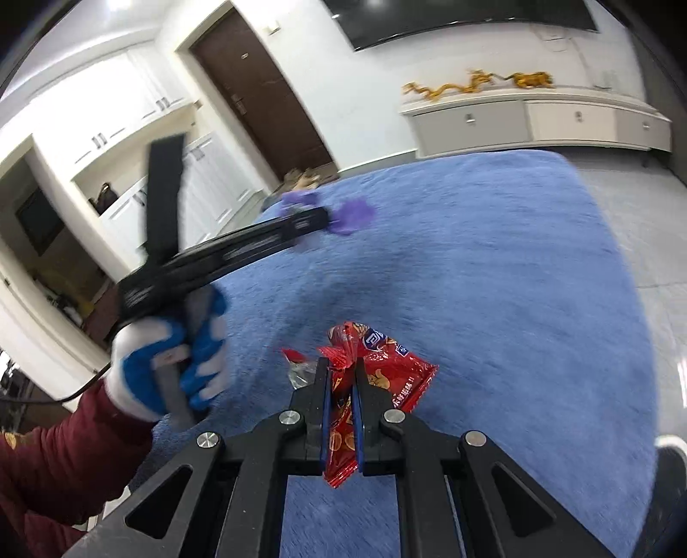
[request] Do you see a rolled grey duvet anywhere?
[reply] no
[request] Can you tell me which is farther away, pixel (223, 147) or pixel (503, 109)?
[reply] Pixel (223, 147) is farther.
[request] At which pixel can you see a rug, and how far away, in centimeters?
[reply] (472, 278), 20.0 cm
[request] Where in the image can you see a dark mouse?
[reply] There isn't a dark mouse in this view.
